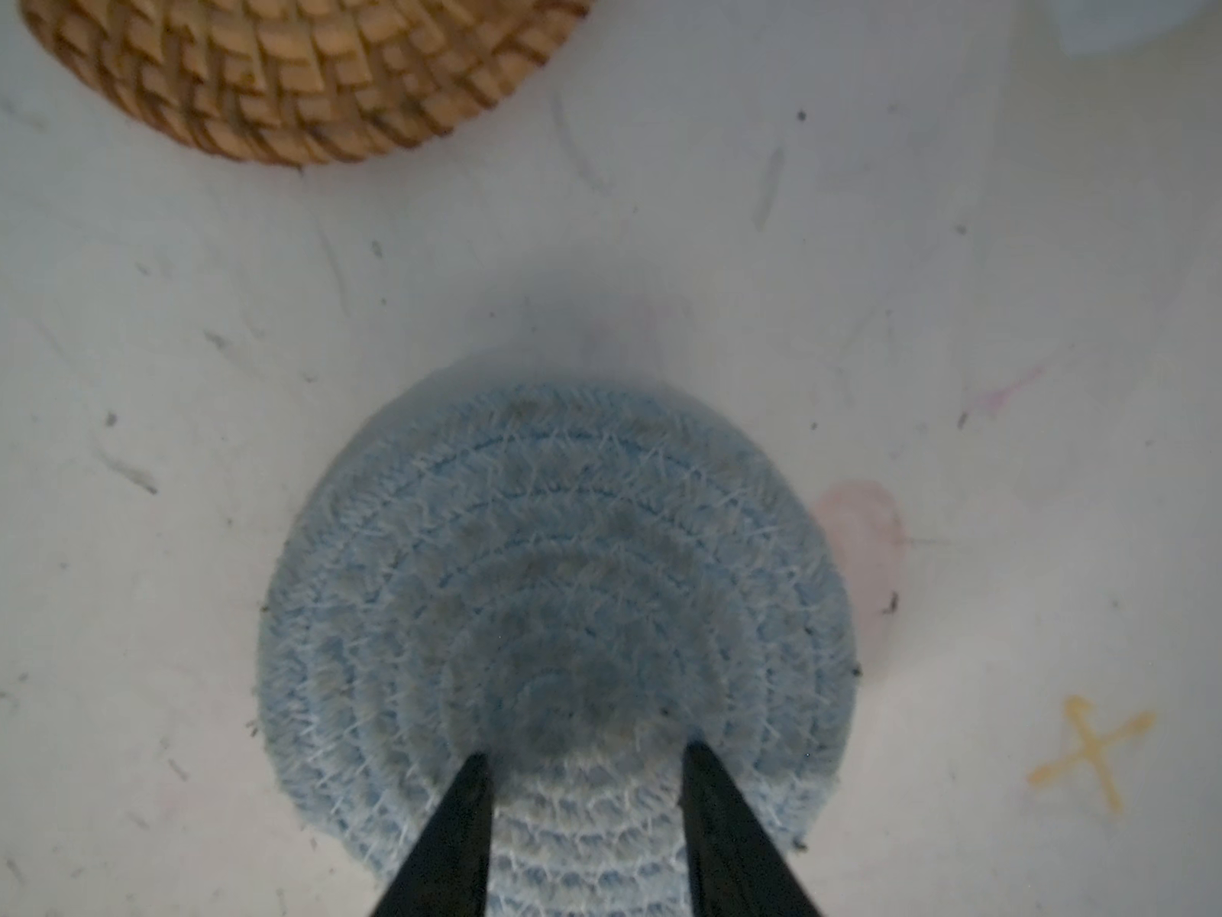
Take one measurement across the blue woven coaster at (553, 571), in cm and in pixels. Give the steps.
Real span ≈ 11.4 cm
Opposite edges: (261, 606), (855, 695)
Apparent span = √((855 - 261)² + (695 - 606)²) = 601 px
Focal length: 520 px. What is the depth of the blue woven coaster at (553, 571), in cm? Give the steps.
Depth = focal length × real span / apparent span = 520 × 11.4 / 601 = 9.9 cm
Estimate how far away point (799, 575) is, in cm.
9.4
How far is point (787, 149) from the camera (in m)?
0.08
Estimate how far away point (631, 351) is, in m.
0.09
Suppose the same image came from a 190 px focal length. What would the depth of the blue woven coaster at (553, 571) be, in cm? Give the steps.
Depth = focal length × real span / apparent span = 190 × 11.4 / 601 = 3.6 cm
